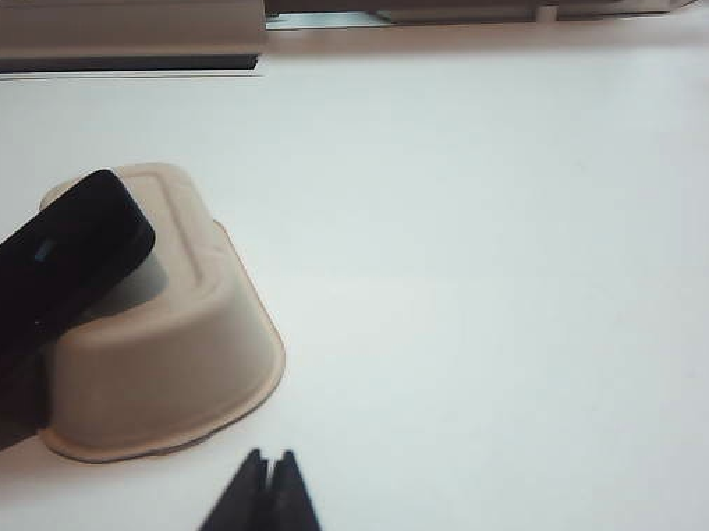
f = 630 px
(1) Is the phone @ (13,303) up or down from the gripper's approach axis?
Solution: down
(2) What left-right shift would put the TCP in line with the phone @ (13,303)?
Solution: 5.1 inches to the left
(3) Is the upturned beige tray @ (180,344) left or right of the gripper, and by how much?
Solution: 2.3 inches to the left
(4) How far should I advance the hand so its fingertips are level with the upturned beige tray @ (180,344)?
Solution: 5.4 inches
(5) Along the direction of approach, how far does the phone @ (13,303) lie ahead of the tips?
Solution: 5.9 inches
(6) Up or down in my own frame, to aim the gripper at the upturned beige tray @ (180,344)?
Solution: down
